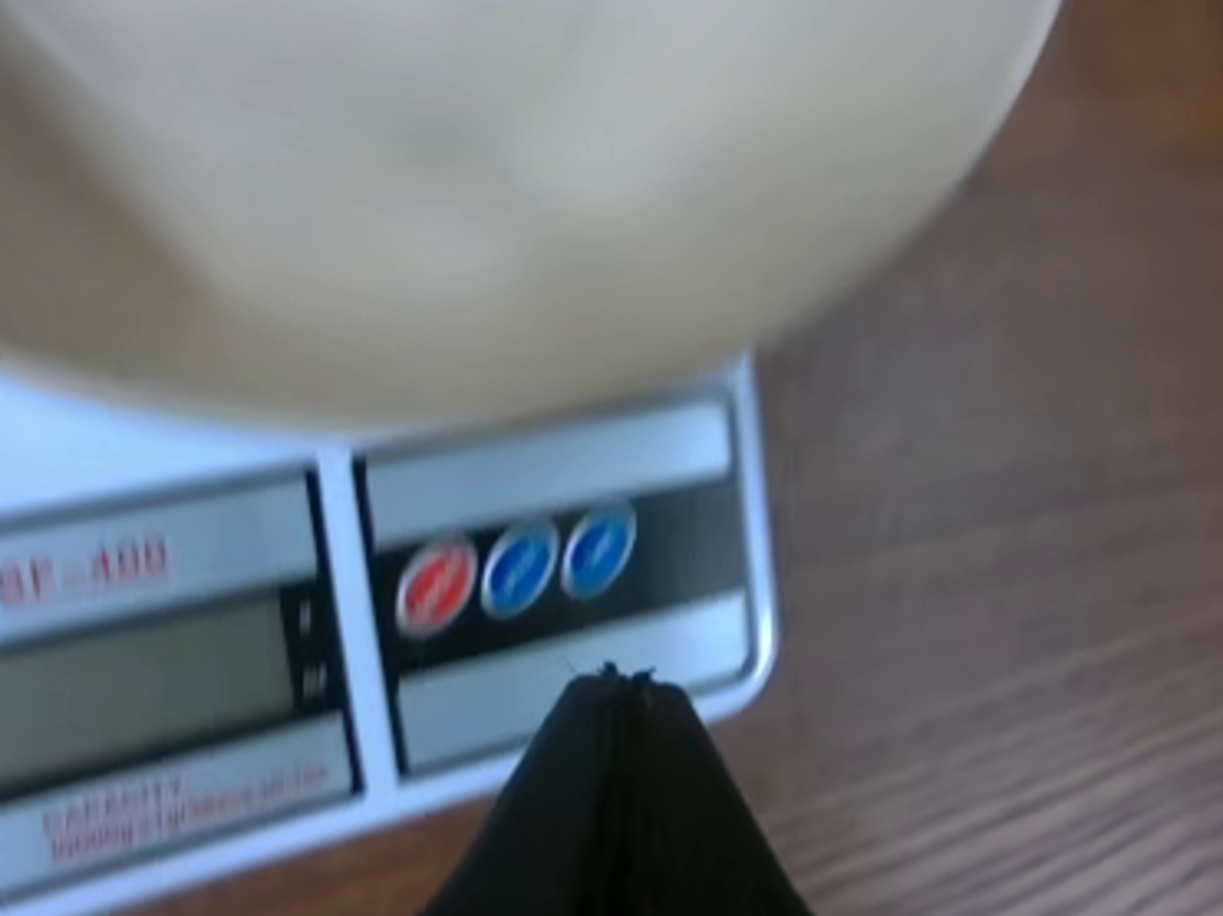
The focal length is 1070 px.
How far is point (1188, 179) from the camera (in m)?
0.269
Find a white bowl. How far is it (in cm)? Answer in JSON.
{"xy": [341, 90], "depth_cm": 15.4}
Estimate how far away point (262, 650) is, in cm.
16.3
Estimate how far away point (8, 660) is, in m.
0.149
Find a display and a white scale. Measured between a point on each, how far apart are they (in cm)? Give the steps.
Display: pixel (77, 703), depth ≈ 15.3 cm
White scale: pixel (163, 647), depth ≈ 15.7 cm
Offset across the image ≈ 1.3 cm
Depth offset = 15.7 - 15.3 = 0.4 cm
Total distance = √(offset across the image² + depth offset²) = √(1.3² + 0.4²) = 1.4 cm
